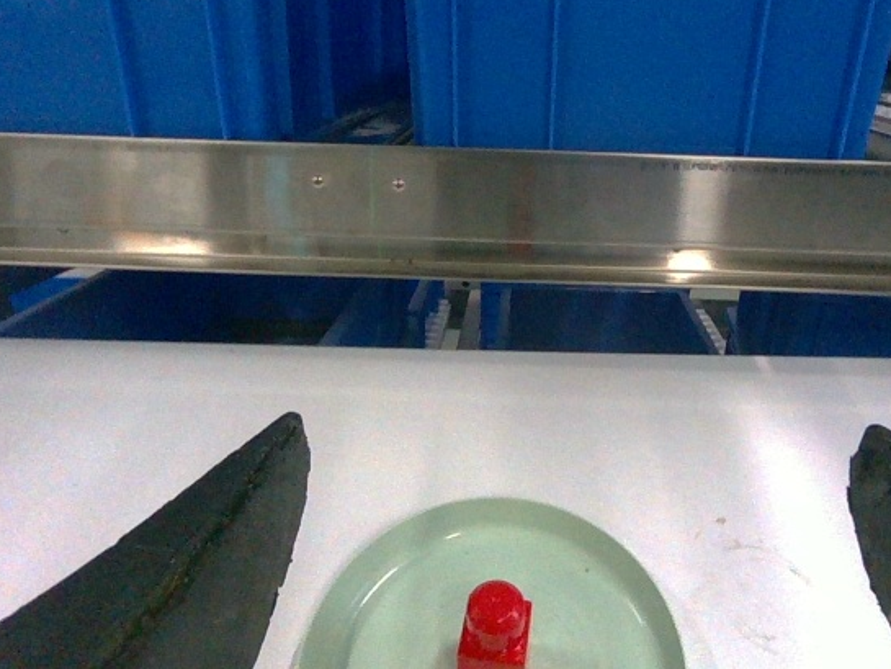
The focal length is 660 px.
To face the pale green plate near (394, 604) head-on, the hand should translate 7.6 cm to the left and 24.9 cm down.
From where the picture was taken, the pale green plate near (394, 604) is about 34.8 cm away.
